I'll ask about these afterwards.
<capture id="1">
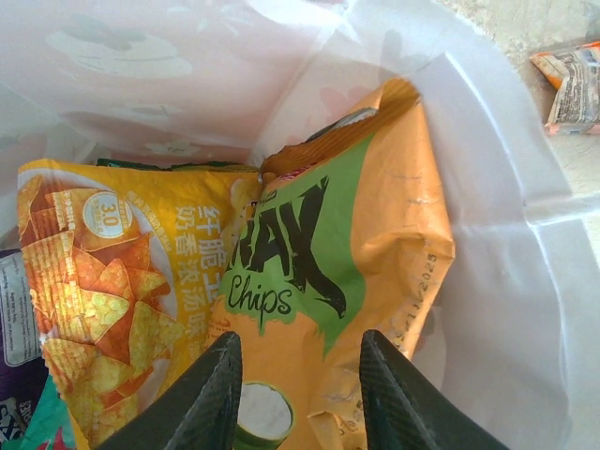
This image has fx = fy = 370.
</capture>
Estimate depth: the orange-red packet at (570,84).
13.7 inches
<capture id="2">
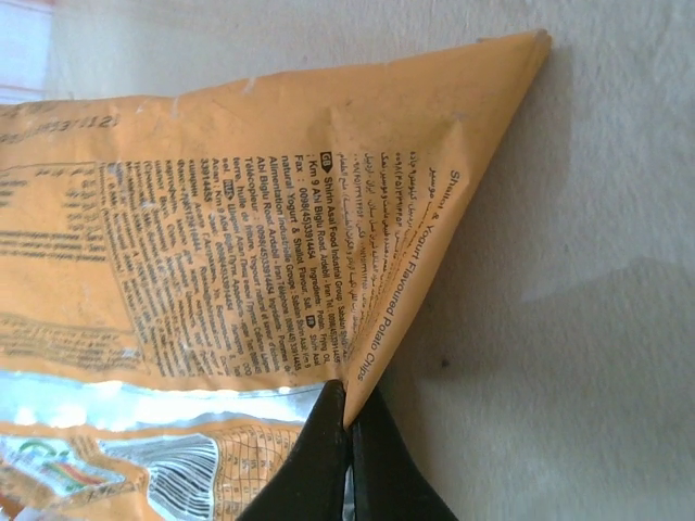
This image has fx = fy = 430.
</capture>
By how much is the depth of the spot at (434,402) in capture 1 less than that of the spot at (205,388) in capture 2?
1.7 inches
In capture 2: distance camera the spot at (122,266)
3.9 inches
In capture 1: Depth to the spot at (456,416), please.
2.3 inches
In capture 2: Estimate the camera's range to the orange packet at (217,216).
3.5 inches
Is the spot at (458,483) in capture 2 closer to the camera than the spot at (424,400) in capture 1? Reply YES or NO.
NO
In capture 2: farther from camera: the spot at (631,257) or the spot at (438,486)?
The spot at (438,486)
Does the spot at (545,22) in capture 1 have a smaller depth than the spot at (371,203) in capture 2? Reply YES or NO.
NO
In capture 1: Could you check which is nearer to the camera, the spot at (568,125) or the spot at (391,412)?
The spot at (391,412)
